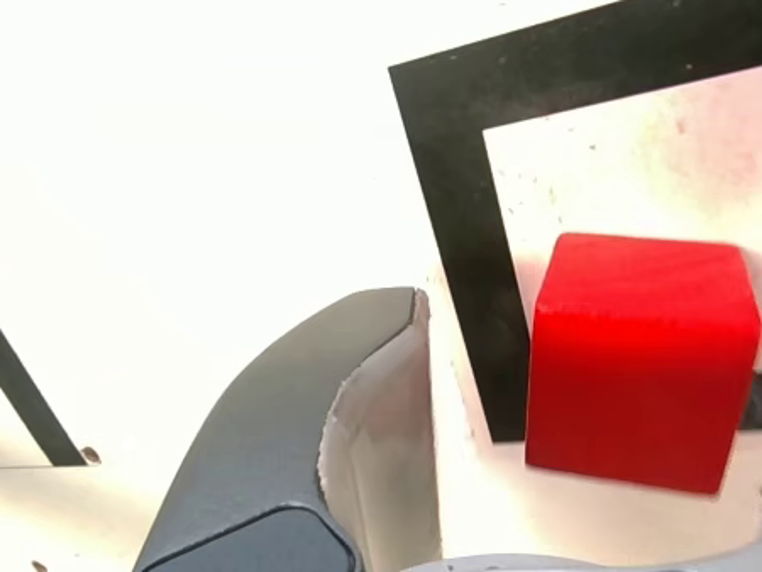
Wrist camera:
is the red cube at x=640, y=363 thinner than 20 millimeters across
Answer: No.
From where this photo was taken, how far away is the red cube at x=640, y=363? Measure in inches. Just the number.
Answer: 4.8
